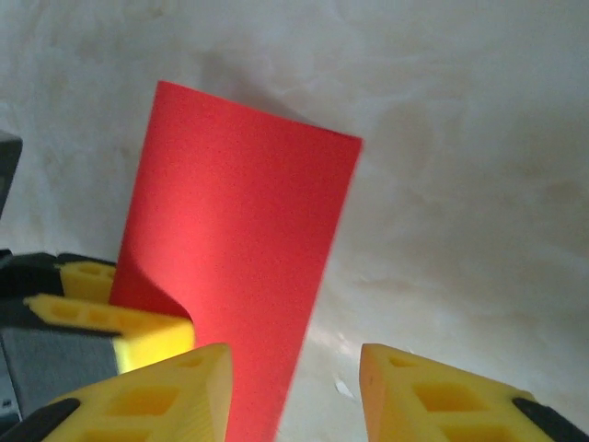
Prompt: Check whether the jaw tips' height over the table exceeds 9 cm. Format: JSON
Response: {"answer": false}

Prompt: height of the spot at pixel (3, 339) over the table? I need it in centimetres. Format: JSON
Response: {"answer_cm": 8.2}

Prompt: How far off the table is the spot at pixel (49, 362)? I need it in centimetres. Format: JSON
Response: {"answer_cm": 7.2}

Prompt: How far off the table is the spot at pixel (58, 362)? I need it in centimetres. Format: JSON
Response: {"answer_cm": 7.0}

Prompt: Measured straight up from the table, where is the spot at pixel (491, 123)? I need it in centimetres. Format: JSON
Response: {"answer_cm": 0.0}

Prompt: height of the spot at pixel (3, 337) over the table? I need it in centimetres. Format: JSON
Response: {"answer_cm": 8.2}

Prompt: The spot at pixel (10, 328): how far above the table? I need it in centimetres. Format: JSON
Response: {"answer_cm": 8.0}

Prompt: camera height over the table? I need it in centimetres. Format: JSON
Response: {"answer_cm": 12.6}

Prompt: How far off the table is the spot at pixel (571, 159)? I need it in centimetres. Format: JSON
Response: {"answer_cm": 0.0}

